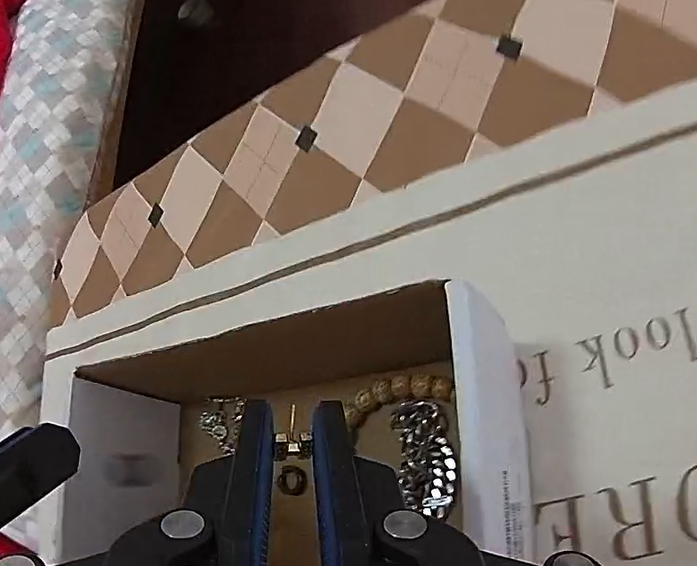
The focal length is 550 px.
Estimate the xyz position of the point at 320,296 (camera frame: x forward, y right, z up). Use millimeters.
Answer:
(258, -13, -6)

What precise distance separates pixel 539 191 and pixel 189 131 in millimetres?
1075

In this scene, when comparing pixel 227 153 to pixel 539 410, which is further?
pixel 227 153

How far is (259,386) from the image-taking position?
0.243 m

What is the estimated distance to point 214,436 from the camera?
25.8 centimetres

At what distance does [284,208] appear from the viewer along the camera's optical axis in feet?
0.942

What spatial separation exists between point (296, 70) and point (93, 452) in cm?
95.9

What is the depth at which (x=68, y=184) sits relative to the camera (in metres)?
0.488

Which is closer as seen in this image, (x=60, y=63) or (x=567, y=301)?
(x=567, y=301)

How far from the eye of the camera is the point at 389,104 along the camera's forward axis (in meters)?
0.274

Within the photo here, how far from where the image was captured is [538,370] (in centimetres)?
19.6

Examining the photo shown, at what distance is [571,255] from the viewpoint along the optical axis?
8.01 inches

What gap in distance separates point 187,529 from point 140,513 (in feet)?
0.625

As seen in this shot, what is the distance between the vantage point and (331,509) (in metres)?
0.086

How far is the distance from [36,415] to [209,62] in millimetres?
1046

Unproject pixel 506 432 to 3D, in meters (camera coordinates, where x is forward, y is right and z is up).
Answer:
(0.157, 0.048, -0.045)

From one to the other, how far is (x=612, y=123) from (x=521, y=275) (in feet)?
0.259

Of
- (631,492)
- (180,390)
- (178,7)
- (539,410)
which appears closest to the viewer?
(631,492)

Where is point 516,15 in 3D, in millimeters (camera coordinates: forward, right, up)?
(250, 90, 136)

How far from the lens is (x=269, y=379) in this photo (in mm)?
234

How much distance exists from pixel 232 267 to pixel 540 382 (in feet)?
0.568

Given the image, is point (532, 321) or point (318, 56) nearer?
point (532, 321)

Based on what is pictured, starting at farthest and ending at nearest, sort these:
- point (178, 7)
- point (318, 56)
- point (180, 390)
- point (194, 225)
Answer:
point (178, 7) > point (318, 56) > point (194, 225) > point (180, 390)
